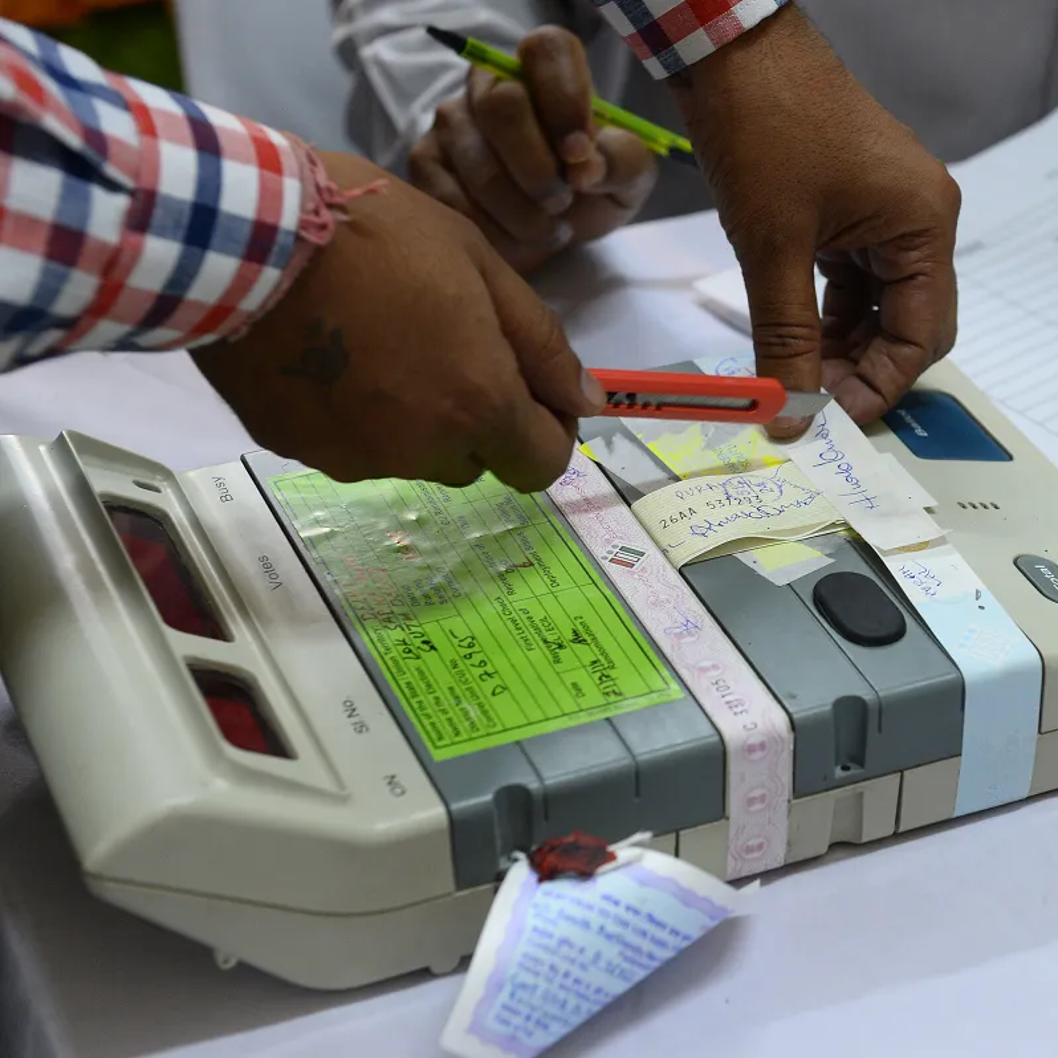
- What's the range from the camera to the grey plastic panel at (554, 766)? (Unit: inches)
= 27.3
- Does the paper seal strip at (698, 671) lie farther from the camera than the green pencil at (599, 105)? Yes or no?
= no
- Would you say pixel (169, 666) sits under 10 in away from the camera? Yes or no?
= no
